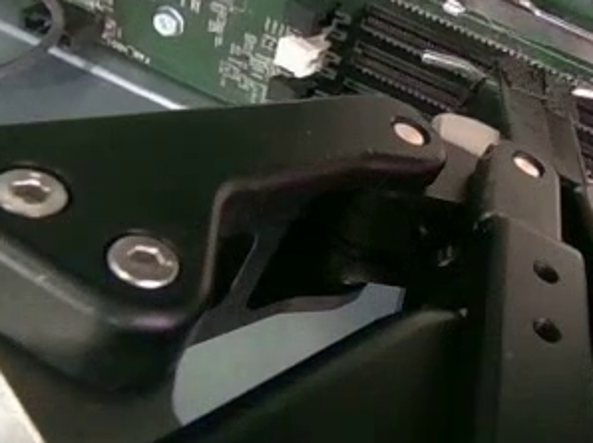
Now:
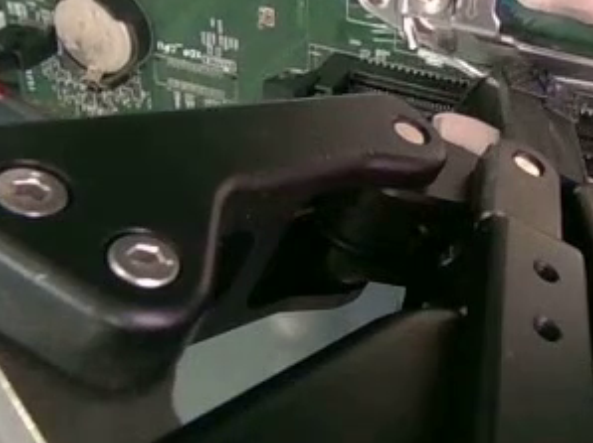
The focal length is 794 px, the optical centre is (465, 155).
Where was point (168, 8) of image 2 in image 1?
out of view
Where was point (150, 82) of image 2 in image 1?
out of view
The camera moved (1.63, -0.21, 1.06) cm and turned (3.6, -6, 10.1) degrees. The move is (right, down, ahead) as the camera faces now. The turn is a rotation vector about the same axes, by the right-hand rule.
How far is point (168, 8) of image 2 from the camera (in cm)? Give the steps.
Match in image 1: out of view, so can't triangulate
Depth by eye ≈ 17.6 cm
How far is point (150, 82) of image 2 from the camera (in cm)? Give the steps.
Match in image 1: out of view, so can't triangulate
Depth by eye ≈ 18.8 cm
